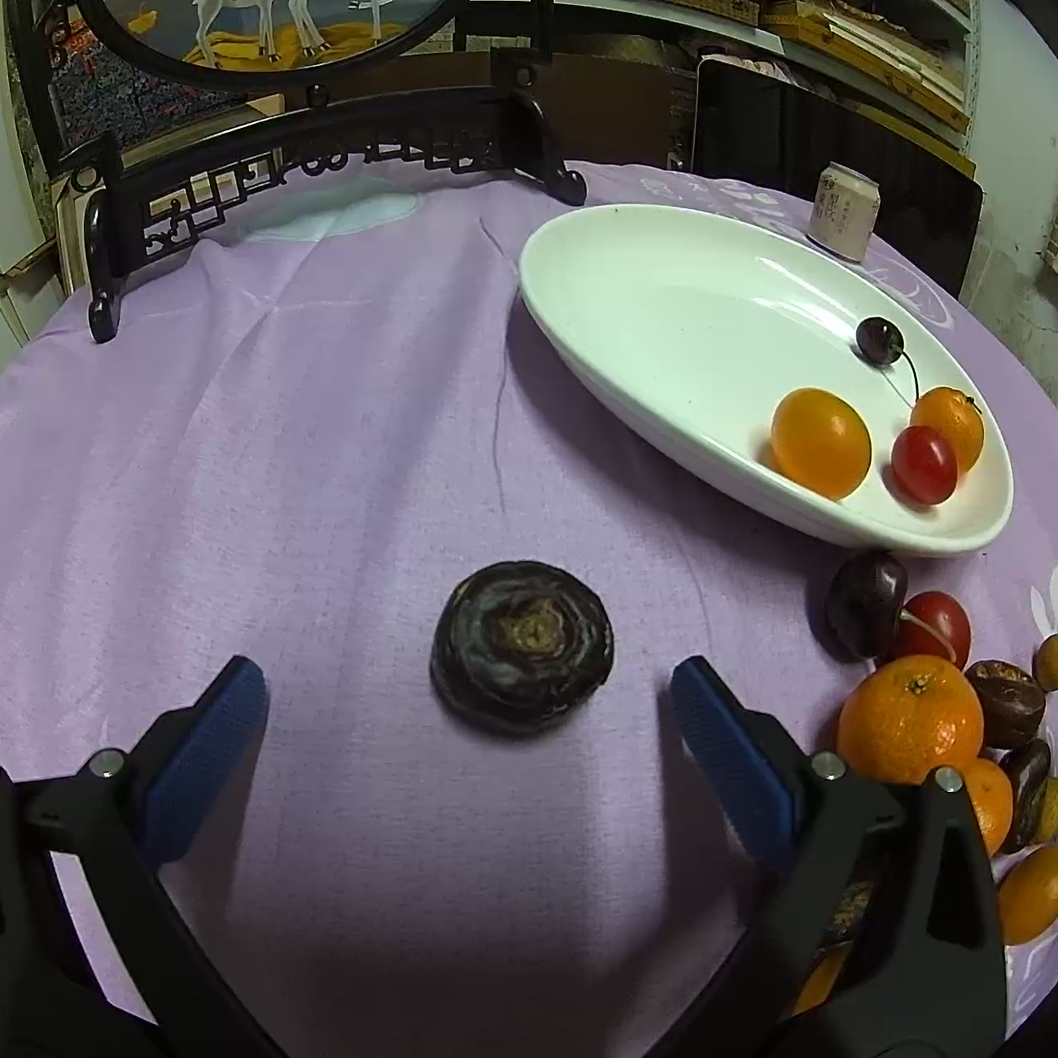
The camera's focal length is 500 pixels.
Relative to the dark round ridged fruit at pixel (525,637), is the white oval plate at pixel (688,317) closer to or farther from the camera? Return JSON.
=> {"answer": "farther"}
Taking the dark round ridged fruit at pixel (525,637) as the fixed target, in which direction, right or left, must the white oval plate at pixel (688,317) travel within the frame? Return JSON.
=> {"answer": "left"}
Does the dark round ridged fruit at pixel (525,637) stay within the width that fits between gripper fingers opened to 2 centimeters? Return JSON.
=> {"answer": false}
